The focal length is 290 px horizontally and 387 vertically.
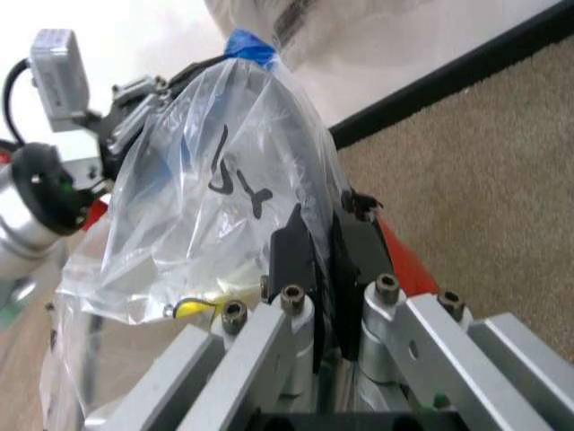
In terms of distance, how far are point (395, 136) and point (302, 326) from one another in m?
0.53

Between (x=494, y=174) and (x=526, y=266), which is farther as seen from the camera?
(x=494, y=174)

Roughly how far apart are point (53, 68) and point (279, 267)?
0.22 m

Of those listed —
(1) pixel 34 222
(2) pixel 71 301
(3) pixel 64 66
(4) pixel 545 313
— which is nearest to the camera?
(2) pixel 71 301

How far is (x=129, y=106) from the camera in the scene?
0.25 metres

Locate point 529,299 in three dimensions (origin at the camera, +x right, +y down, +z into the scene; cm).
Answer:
(30.0, 7.4, 35.3)

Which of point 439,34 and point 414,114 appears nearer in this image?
point 439,34

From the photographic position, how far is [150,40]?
0.47m

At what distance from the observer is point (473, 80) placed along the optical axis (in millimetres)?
476

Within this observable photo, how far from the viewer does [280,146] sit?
121mm

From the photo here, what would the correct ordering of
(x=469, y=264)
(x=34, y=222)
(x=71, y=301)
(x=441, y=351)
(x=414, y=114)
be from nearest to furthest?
1. (x=441, y=351)
2. (x=71, y=301)
3. (x=34, y=222)
4. (x=469, y=264)
5. (x=414, y=114)

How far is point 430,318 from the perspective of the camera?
0.236 feet

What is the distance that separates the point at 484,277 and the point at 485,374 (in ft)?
1.32

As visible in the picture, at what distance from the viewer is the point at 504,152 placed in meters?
0.42

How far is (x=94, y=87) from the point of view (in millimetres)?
557

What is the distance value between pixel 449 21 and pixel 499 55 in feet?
0.31

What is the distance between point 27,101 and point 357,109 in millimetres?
671

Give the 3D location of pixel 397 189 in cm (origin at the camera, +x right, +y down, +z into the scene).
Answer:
(19.8, -3.7, 50.9)

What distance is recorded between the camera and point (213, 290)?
15.0 centimetres

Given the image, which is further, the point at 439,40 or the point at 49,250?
the point at 439,40

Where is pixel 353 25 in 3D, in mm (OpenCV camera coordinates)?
(103, -214, 430)

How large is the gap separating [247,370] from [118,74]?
1.950ft

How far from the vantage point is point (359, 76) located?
498 mm
